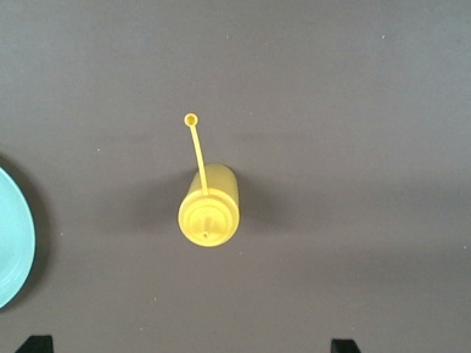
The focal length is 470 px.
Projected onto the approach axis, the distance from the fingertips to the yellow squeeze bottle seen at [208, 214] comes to 19.4 centimetres.
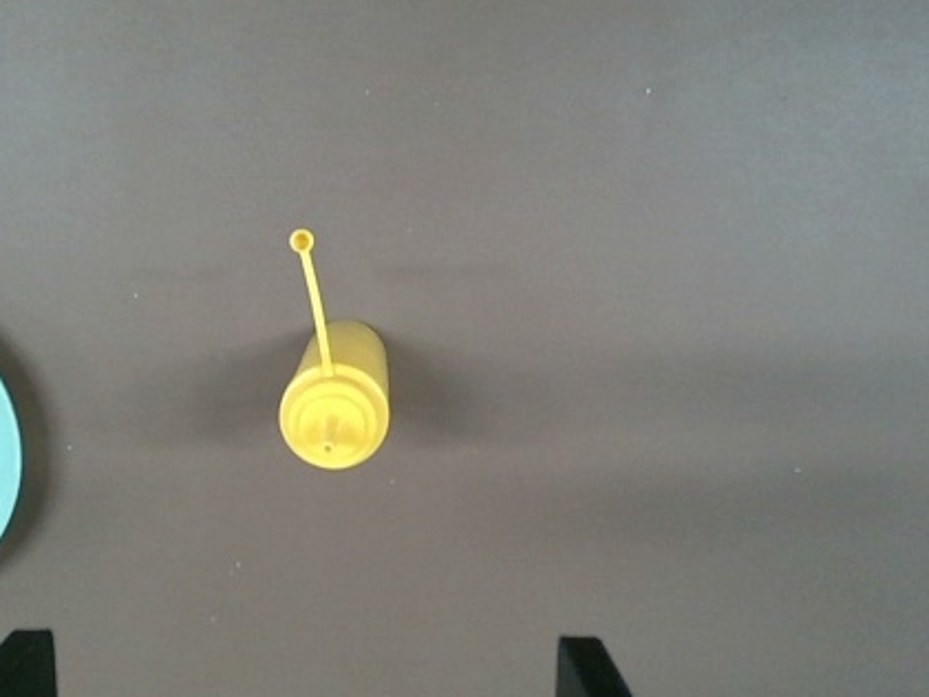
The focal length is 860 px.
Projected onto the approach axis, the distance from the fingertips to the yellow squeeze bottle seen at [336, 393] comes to 19.7 centimetres.
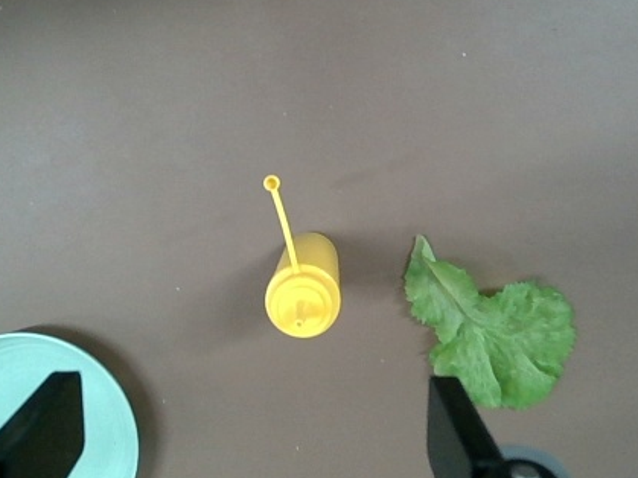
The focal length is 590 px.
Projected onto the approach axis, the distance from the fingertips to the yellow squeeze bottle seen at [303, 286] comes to 19.3 centimetres.
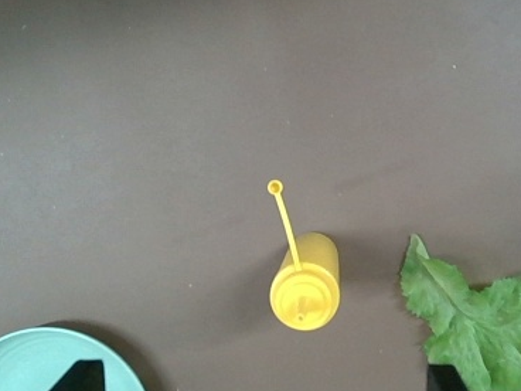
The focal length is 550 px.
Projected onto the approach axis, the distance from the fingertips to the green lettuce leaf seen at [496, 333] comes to 31.5 centimetres.
